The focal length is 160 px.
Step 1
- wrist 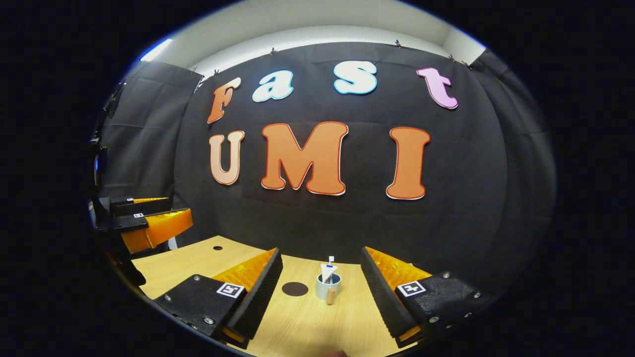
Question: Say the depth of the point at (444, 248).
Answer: 0.518 m

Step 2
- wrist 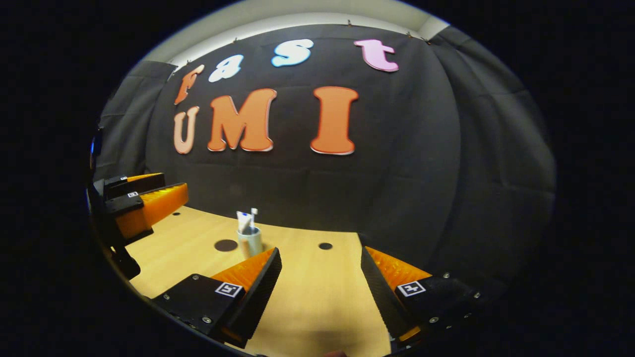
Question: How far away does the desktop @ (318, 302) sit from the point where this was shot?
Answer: 0.296 m

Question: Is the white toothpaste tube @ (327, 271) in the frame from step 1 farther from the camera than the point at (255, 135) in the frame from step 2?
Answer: no

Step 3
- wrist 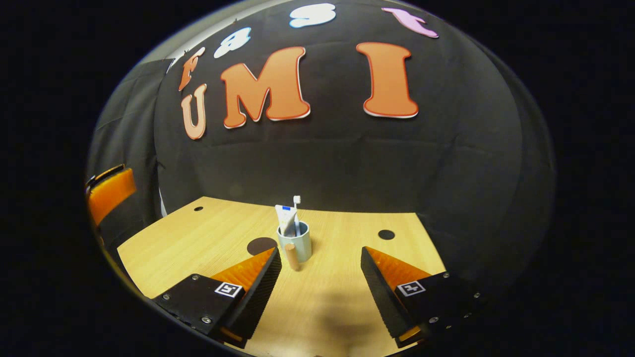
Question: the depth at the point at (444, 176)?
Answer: 0.439 m

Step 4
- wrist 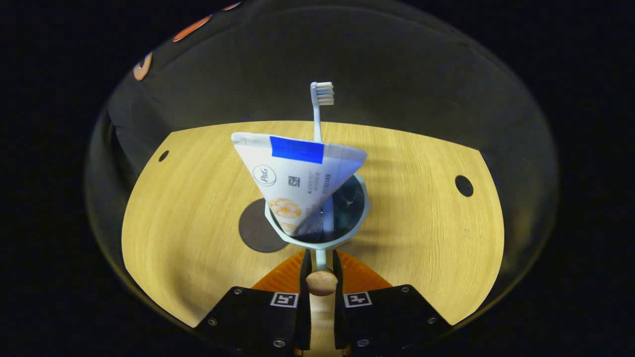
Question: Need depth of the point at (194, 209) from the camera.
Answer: 0.254 m

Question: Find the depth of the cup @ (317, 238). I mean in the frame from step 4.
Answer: 0.131 m

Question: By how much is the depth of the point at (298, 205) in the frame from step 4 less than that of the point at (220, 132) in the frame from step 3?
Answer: 0.482 m

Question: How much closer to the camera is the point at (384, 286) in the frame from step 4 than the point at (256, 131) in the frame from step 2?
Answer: 0.551 m

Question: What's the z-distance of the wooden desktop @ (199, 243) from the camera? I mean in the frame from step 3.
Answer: 0.407 m

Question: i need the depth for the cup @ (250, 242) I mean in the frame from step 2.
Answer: 0.443 m

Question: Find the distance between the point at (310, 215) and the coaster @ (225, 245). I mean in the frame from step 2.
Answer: 0.397 m

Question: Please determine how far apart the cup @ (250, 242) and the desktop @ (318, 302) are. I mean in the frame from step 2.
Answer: 0.292 m

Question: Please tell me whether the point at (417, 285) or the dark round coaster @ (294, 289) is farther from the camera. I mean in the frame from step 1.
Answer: the dark round coaster @ (294, 289)

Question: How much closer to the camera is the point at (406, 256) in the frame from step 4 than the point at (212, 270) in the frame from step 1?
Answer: 0.265 m

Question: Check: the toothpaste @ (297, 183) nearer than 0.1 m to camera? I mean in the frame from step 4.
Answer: yes

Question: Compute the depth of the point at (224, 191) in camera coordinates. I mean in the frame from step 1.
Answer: 0.792 m

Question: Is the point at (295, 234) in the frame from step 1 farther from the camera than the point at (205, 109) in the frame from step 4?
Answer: yes

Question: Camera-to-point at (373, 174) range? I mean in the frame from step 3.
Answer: 0.516 m

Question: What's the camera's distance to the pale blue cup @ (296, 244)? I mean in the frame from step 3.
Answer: 0.341 m

